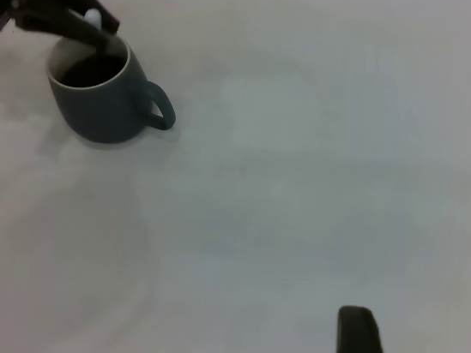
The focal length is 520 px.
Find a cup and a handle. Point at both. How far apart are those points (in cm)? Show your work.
Cup: pixel (107, 113), depth ≈ 52.5 cm
Handle: pixel (153, 92), depth ≈ 52.7 cm
Gap across the image ≈ 5.0 cm
Depth gap = 52.7 - 52.5 = 0.2 cm
Distance = sqrt(gap across the image^2 + depth gap^2) = sqrt(5.0^2 + 0.2^2) = 5.0 cm
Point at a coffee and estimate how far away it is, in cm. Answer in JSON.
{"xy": [99, 67], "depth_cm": 54.5}
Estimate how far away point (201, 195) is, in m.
0.535
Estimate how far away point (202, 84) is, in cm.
60.9
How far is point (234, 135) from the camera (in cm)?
57.3
